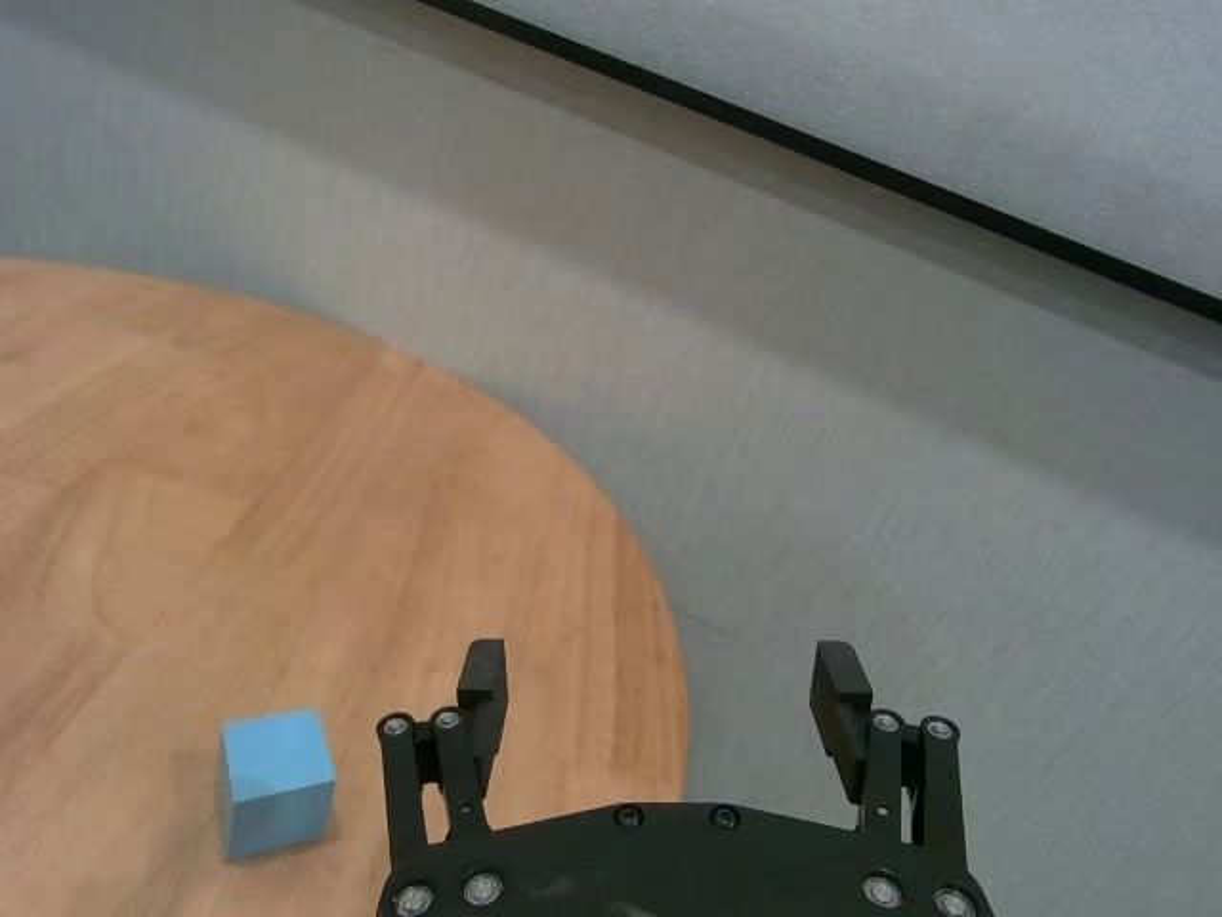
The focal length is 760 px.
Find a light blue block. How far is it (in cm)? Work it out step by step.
Position in the image: (277, 772)
Edges: (264, 717), (286, 848)
Size in the image = √((286 - 264)² + (848 - 717)²) = 133 px
Physical size ≈ 4.2 cm
Distance = focal length · physical size / size in the image = 760 · 4.2 / 133 = 24.0 cm
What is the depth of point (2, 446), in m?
0.357
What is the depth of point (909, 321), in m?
0.488
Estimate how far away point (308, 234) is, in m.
0.579
